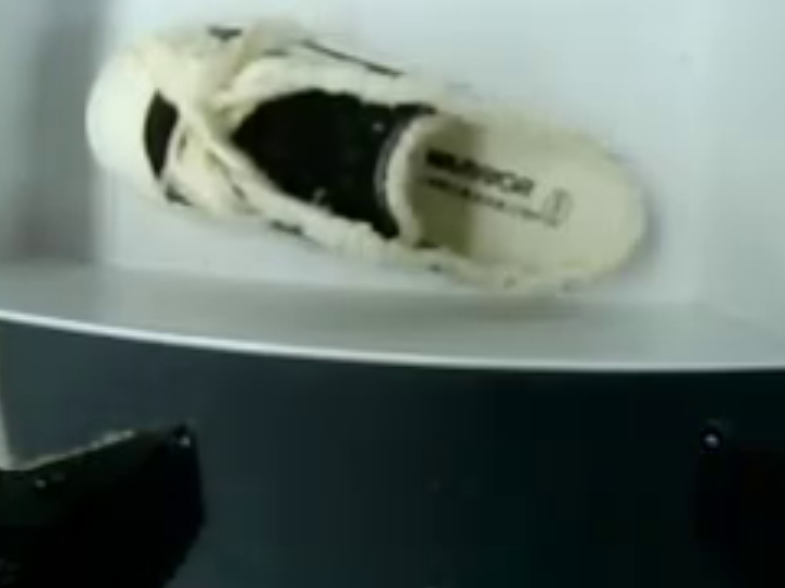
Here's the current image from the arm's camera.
> Want the shoe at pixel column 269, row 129 closer to the image centre? Push it from which side, left or right?
Left.
> If I flick the shoe sideways toward whichever left-or-right border of the image is farthest, does it go left or right?
Right.
